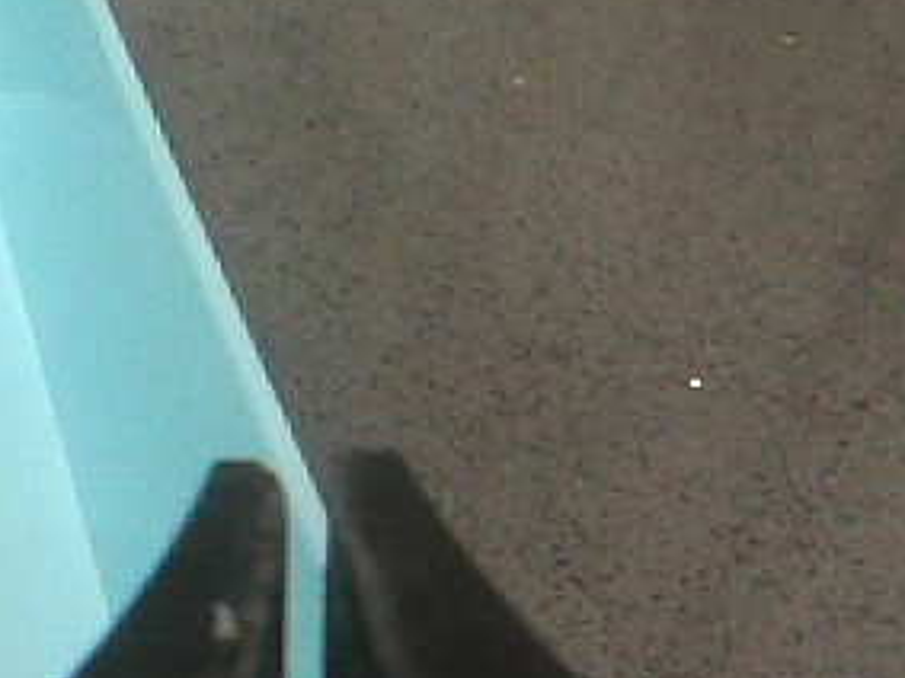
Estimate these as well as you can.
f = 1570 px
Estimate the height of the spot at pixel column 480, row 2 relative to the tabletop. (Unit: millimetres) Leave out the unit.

0

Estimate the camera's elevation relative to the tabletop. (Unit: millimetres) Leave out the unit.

276

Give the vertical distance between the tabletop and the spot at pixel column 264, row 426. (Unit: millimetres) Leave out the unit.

106

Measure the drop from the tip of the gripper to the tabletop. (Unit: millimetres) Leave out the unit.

183

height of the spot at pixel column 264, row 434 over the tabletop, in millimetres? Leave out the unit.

106

